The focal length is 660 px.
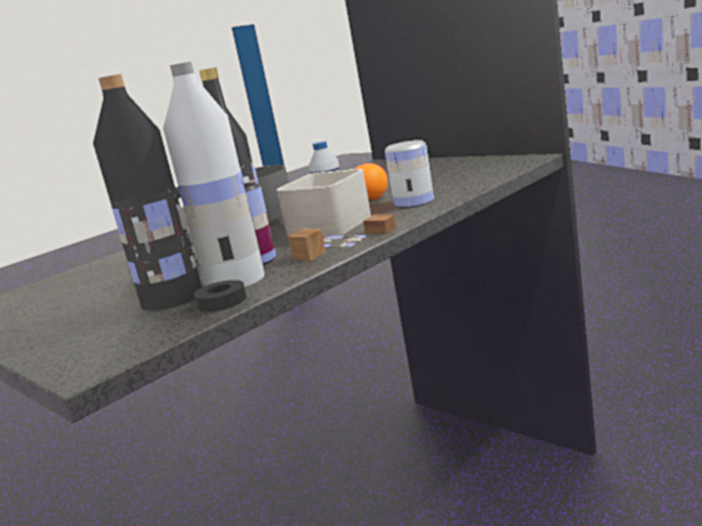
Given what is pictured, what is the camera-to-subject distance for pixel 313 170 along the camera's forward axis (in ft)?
4.252

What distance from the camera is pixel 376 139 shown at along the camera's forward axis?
176.3 cm

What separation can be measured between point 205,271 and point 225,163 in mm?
155

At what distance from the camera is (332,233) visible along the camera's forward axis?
1.105 meters

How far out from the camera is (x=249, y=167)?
110.0 centimetres

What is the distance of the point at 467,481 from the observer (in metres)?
1.629

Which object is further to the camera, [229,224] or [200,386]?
[200,386]

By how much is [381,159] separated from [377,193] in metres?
0.504

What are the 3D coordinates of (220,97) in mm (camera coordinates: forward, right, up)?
(1074, -212, 270)

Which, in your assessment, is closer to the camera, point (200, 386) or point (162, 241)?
point (162, 241)

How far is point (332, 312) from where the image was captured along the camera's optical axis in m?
2.868

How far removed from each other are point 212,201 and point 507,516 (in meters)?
1.035

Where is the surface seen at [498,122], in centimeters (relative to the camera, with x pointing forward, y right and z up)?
(149.0, 33.5, 32.0)

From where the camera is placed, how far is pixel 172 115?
2.863 ft

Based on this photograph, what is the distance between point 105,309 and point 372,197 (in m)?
0.556

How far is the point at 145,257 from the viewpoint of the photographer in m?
0.883

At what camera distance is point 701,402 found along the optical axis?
1.752m

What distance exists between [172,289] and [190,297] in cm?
3.0

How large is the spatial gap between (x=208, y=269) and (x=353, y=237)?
10.08 inches

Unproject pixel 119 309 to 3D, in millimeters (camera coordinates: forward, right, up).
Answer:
(941, -327, -66)
